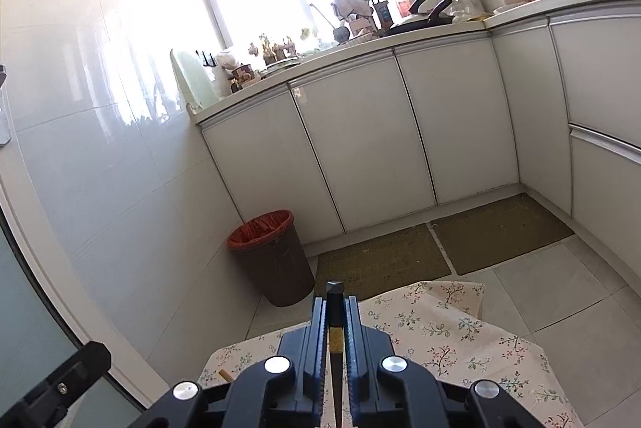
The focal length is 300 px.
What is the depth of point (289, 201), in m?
1.186
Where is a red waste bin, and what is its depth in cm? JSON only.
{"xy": [265, 245], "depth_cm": 95.6}
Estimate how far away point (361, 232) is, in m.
1.255
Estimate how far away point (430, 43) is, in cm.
86.9
